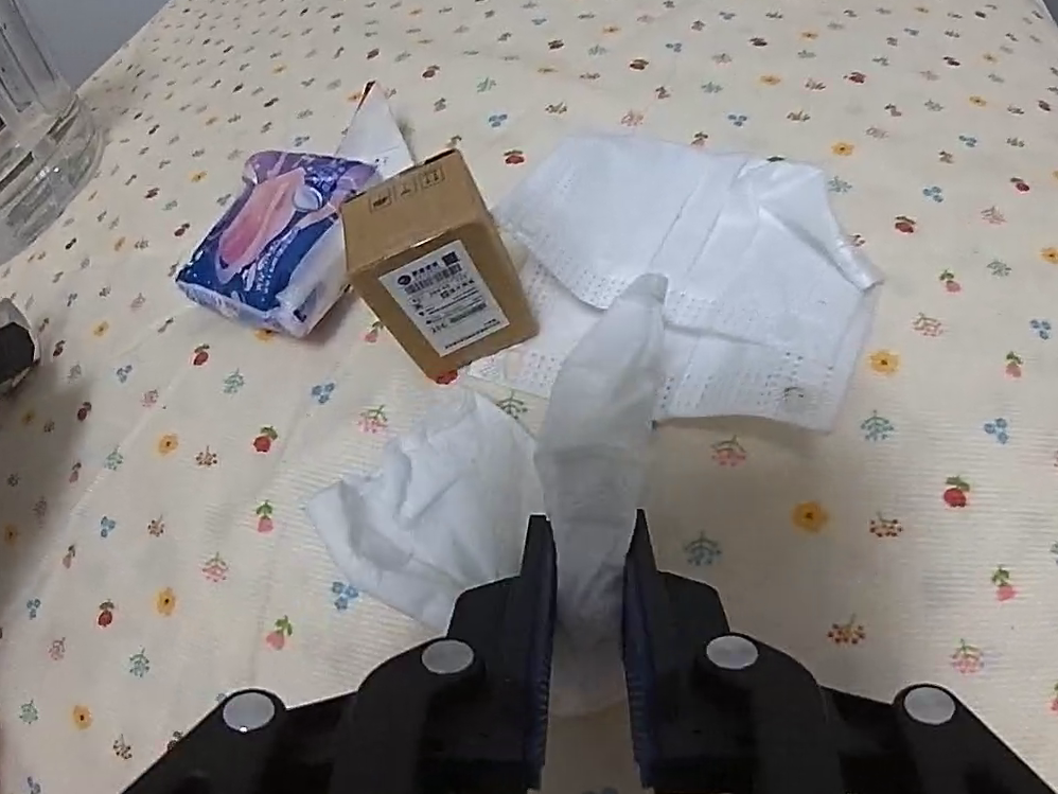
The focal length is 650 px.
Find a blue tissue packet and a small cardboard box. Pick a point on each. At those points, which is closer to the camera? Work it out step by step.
Blue tissue packet: at (269, 265), depth ≈ 16.4 cm
Small cardboard box: at (428, 261), depth ≈ 13.3 cm
Compare the depths: 13.3 < 16.4
Closer to the camera: small cardboard box
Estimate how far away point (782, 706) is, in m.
0.066
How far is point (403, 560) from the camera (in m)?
0.132
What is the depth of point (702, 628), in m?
0.086
